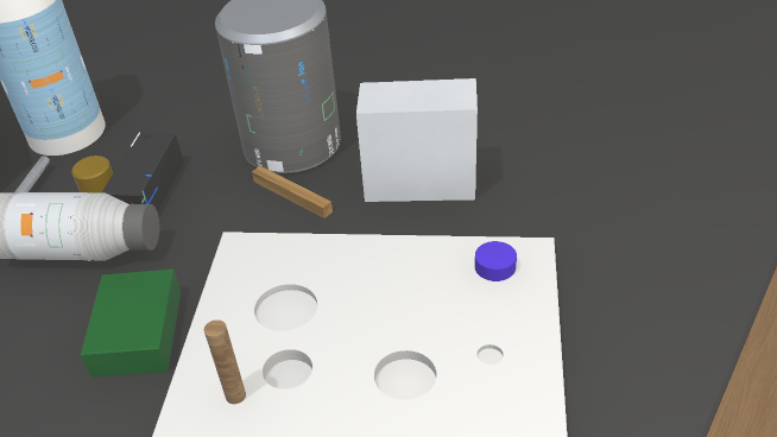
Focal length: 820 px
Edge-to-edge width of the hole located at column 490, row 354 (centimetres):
1.4 cm
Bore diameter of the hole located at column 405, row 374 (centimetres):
3.4 cm
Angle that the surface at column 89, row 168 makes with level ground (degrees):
0°
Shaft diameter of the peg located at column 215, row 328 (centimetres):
1.1 cm
